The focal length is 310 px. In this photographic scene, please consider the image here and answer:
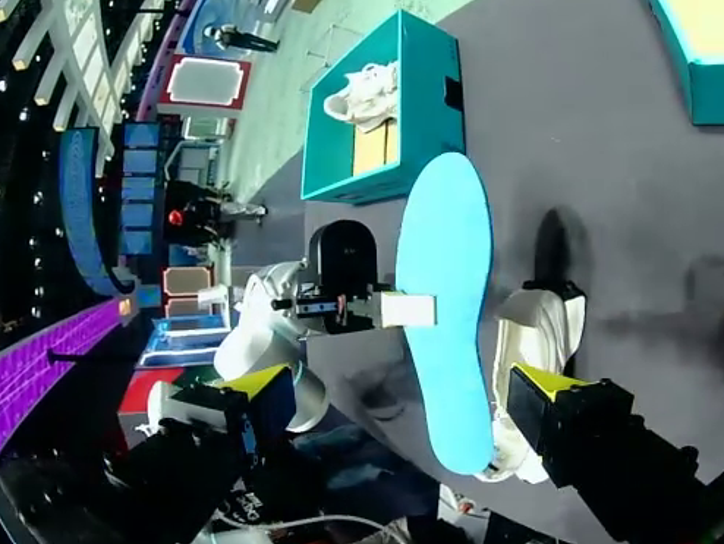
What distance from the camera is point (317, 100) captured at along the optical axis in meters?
0.694

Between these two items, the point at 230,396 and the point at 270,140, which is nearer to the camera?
the point at 230,396

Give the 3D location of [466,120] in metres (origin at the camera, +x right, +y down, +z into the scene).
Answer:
(0.171, -0.254, 0.456)

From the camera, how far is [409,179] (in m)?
0.475

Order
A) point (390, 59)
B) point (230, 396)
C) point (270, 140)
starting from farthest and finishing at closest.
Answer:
point (270, 140)
point (390, 59)
point (230, 396)

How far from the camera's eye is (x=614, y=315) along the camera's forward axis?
27.6cm

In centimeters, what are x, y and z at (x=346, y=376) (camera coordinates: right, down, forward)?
(-4.8, 29.5, 85.0)

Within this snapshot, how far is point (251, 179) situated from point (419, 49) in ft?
18.402

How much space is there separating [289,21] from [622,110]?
20.446 ft

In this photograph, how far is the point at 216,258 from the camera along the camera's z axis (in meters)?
6.960

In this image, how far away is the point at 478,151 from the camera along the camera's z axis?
443 mm

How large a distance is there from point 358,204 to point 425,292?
0.564 m

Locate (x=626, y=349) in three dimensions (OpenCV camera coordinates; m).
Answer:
(0.308, 0.099, 0.260)

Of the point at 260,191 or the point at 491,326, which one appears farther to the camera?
the point at 260,191

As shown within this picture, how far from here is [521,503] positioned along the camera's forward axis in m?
0.372

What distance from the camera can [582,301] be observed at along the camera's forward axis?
306mm

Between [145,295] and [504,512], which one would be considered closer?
[504,512]

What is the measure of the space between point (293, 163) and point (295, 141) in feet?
0.919

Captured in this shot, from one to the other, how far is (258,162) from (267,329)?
5.260 m

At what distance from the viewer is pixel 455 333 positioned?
20.7cm

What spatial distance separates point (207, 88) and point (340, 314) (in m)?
7.806

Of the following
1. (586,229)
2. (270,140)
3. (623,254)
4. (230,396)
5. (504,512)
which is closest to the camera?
(230,396)

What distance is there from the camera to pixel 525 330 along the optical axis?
1.026ft
